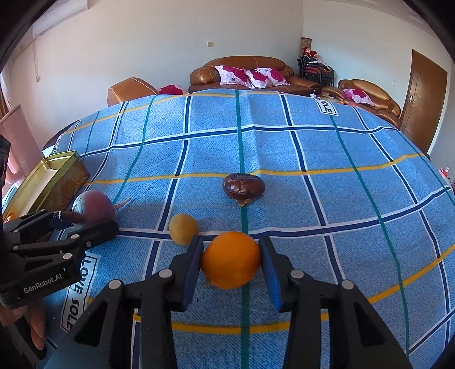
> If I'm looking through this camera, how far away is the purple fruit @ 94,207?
0.120 m
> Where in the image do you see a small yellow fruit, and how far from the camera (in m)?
183,228, 0.132 m
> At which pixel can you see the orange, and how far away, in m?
231,260, 0.090 m
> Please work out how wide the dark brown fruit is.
0.037 m
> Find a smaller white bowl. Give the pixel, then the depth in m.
I don't see a smaller white bowl.
